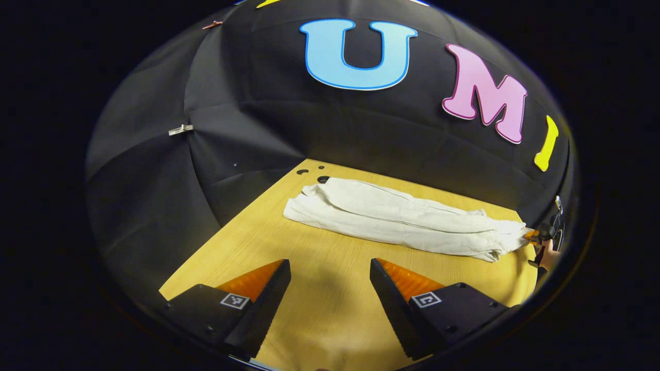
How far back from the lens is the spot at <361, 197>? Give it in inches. It's roughly 19.0 in from the lens.
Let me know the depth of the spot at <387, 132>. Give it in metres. 0.469 m.
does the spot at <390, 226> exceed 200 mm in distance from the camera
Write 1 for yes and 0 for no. 1
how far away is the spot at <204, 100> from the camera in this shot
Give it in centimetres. I'd say 43.0 cm.
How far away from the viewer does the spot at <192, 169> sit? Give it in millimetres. Around 530 mm.
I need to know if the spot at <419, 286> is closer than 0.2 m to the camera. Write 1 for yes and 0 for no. 1
